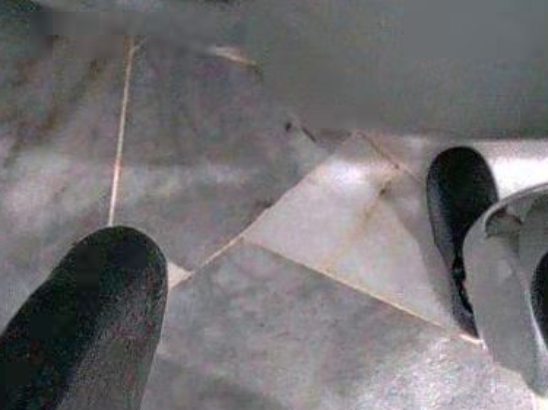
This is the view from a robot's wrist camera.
The stone floor seen at (282, 308) — depth (cm)? -> 64.1
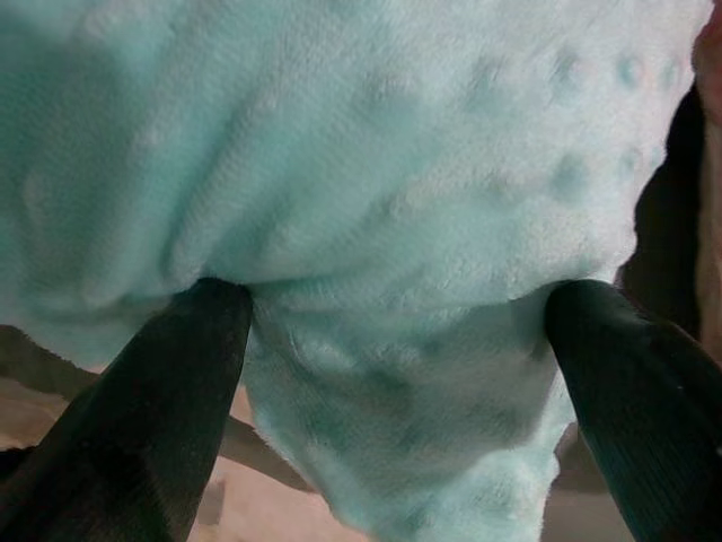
The soft blue pillow seen at (372, 171) — depth (cm)? -> 7.3
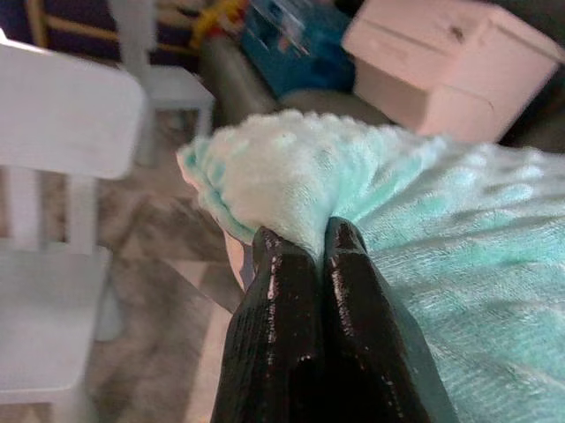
The fabric seen at (416, 220) — depth (cm)? -> 12.2
